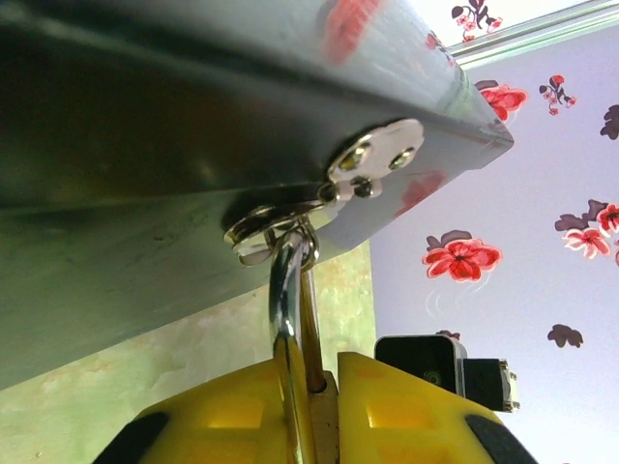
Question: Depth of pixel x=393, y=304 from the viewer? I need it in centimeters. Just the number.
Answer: 65.5

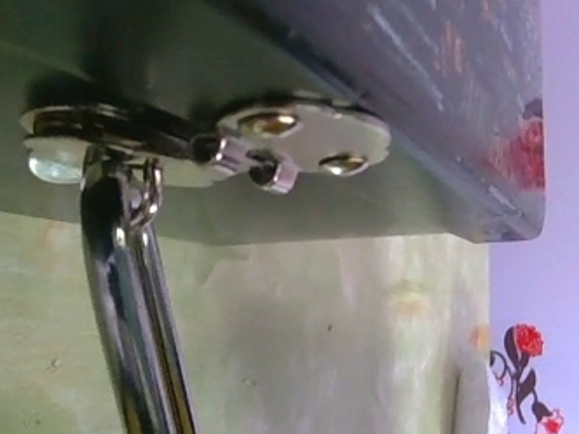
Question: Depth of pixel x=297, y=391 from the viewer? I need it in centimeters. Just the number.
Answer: 23.5

